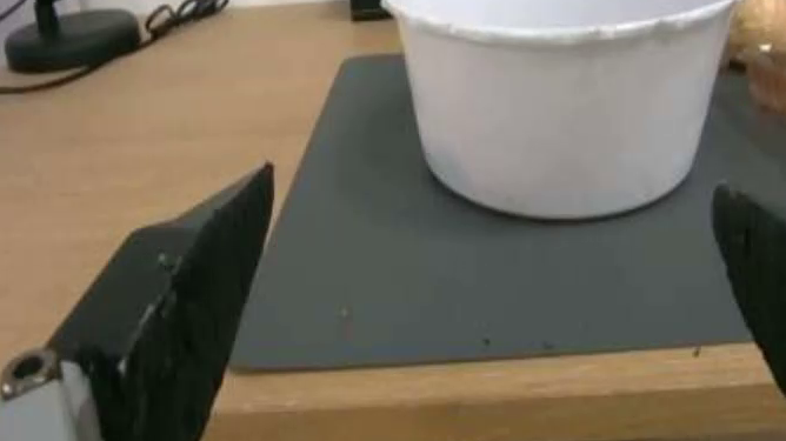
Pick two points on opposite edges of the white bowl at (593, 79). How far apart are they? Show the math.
Physical size ≈ 17.6 cm
Edges: (410, 79), (713, 79)
Size in the image = 713 − 410 = 303 px
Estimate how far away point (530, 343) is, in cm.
26.3
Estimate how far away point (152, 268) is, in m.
0.09
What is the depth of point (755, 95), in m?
0.45
